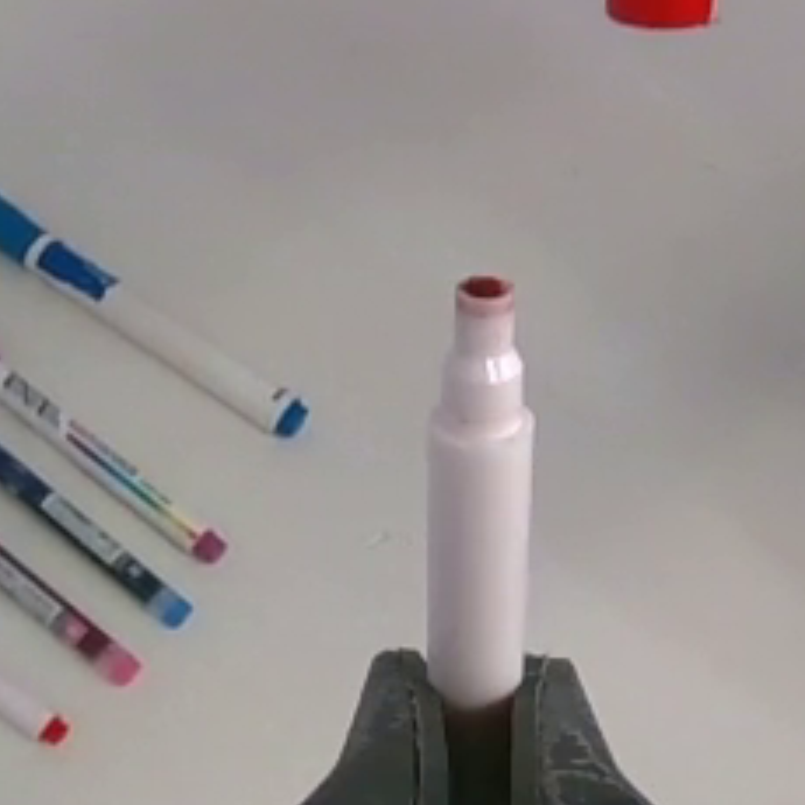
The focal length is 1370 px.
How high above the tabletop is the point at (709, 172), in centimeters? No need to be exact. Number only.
0
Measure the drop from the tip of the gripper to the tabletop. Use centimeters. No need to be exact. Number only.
27
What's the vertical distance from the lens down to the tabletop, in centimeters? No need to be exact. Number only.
40
